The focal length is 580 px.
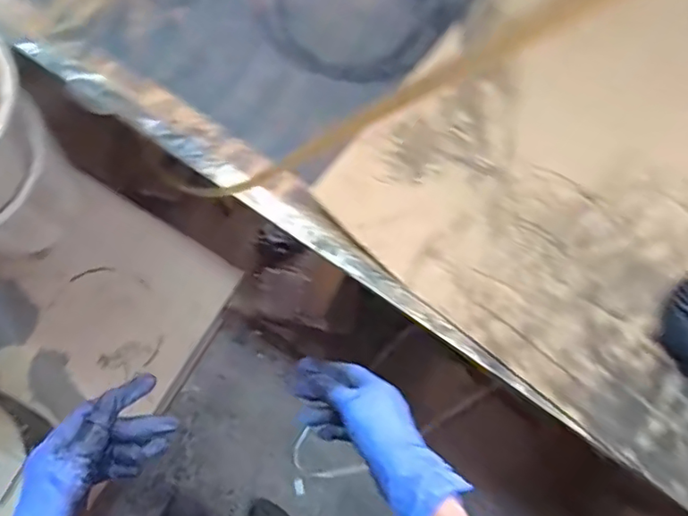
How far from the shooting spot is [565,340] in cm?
57.5

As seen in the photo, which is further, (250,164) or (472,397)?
(472,397)

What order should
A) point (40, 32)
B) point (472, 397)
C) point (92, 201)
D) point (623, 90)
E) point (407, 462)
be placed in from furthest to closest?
point (472, 397) → point (92, 201) → point (623, 90) → point (40, 32) → point (407, 462)

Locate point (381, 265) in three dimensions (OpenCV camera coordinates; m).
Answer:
(0.030, 0.007, 0.562)

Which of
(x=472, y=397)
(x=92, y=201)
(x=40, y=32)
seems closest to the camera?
(x=40, y=32)

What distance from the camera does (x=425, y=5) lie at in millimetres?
640

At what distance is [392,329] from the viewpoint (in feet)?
4.209

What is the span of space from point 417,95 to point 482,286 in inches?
8.01

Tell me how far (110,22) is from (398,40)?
309mm

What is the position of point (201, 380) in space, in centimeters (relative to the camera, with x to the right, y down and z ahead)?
(-31.2, 26.3, 120.5)

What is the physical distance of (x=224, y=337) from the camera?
4.003 ft

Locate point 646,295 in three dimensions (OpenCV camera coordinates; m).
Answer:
(0.276, 0.035, 0.601)

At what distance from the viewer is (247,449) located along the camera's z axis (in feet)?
3.907

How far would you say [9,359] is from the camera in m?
0.788

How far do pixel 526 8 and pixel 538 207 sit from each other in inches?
8.79

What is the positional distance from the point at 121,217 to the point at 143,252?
6.3 centimetres

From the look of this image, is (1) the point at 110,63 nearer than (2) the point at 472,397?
Yes

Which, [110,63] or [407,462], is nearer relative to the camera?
[407,462]

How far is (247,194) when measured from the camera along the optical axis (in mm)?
552

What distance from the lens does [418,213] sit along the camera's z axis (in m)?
0.581

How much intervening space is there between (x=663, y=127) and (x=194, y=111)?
47.5cm

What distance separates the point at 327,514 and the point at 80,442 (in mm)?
897

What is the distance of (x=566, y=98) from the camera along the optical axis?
0.641 metres
